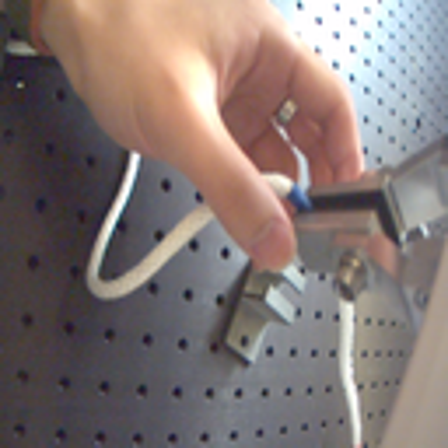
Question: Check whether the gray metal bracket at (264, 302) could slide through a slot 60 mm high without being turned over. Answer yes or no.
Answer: yes

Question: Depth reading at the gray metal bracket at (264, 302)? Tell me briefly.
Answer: Looking through the camera, the gray metal bracket at (264, 302) is about 240 mm away.

